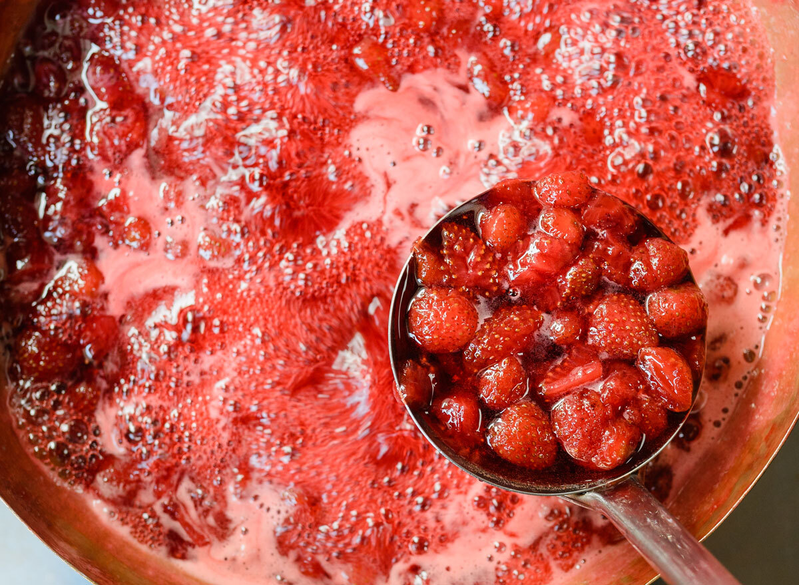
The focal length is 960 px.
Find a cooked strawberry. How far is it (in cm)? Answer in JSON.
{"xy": [592, 432], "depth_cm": 27.6}
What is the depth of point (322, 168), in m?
0.354
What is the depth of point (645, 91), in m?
0.352
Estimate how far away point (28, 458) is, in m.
0.347
